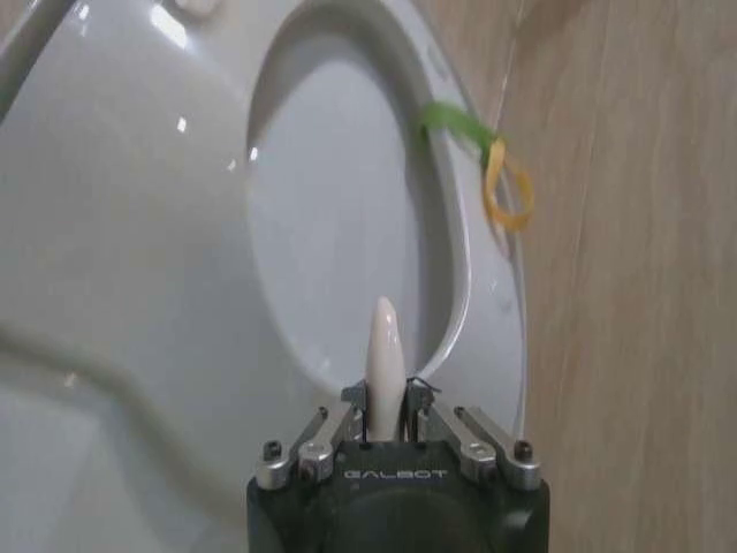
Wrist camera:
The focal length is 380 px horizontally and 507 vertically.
**In terms of depth, which comes first from the camera: the spot at pixel (x=639, y=490) or the spot at pixel (x=701, y=112)? Tell me briefly.**
The spot at pixel (x=639, y=490) is closer to the camera.

**I want the one farther from the camera, the spot at pixel (x=395, y=286) or the spot at pixel (x=266, y=388). Tell me briefly.**
I think the spot at pixel (x=395, y=286).

**What's the depth to the spot at pixel (x=28, y=416), in inches? Tell me briefly.**
Around 6.9 inches.

